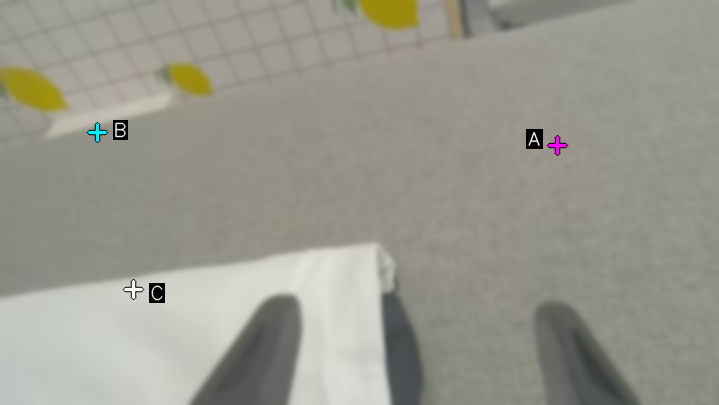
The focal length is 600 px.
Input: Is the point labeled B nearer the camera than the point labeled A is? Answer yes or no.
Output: No.
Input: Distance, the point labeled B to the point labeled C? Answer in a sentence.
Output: Taking depth into account, the point labeled B and the point labeled C are 0.190 meters apart.
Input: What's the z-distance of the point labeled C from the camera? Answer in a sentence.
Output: In camera coordinates, the point labeled C has a depth of 0.270 meters.
